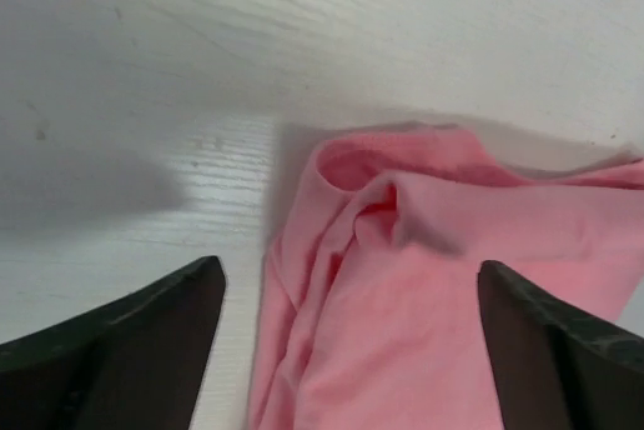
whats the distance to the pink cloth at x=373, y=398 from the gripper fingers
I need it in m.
0.104 m

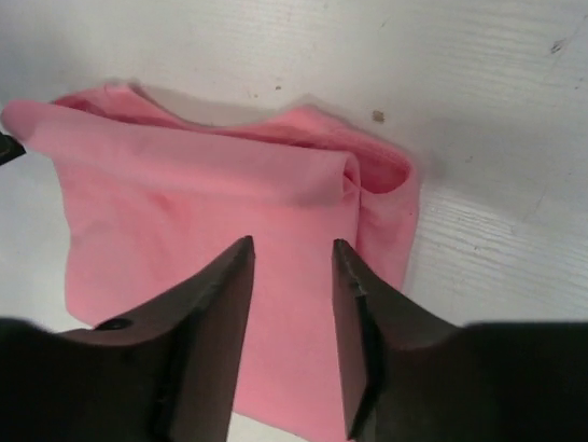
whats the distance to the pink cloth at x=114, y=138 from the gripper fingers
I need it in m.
0.133 m

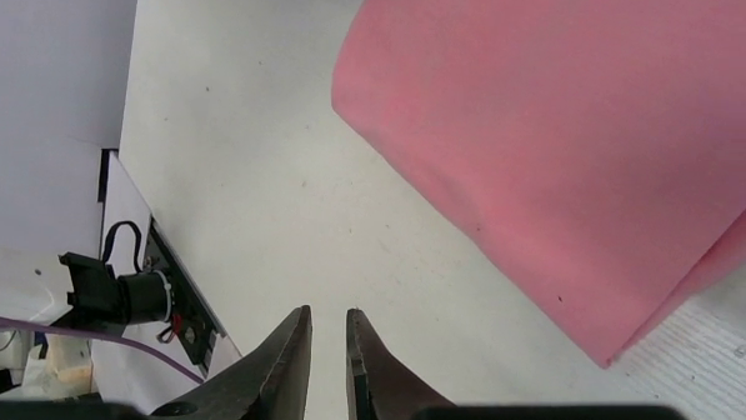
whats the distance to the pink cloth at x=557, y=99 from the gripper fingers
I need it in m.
0.167 m

